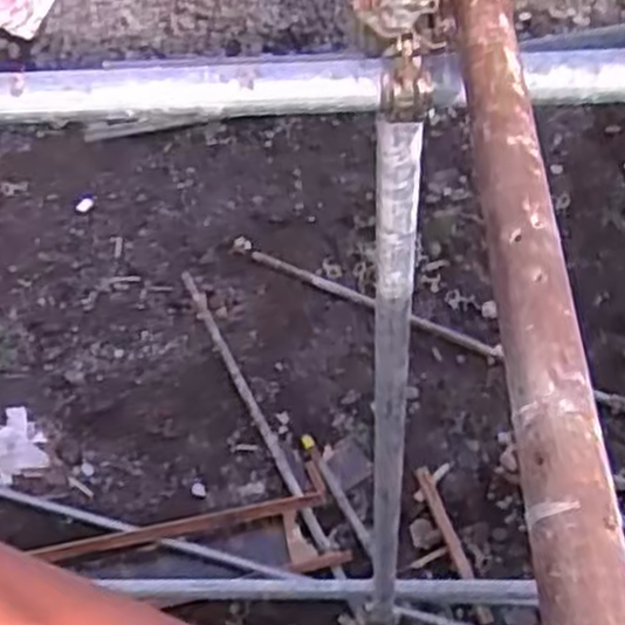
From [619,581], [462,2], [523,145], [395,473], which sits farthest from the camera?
[395,473]

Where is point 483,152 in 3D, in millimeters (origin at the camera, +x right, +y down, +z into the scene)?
(124, -116, 667)

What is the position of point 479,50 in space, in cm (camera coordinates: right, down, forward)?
(13.3, -20.9, 73.2)

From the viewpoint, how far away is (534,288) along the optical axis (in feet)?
1.898

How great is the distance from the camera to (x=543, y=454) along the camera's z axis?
20.18 inches

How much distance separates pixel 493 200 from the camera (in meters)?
0.632

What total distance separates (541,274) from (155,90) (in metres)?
0.422

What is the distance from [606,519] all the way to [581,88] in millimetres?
458

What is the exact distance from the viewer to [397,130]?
3.120 feet

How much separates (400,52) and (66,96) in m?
0.311

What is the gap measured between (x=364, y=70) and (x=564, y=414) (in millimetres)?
424

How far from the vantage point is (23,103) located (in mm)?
840

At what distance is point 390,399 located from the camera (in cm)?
137.0

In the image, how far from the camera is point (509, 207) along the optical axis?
620mm

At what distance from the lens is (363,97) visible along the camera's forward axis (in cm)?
82.5

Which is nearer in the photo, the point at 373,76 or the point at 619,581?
the point at 619,581

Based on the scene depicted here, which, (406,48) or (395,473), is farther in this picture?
(395,473)

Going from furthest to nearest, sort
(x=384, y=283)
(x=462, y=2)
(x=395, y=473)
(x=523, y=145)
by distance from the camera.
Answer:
(x=395, y=473) → (x=384, y=283) → (x=462, y=2) → (x=523, y=145)

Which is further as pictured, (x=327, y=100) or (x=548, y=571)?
(x=327, y=100)

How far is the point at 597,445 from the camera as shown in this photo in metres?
0.510

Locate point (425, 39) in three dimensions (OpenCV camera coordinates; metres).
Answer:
(0.107, -0.258, 0.863)

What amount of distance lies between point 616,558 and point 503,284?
186 mm

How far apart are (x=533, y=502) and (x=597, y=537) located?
0.037 metres
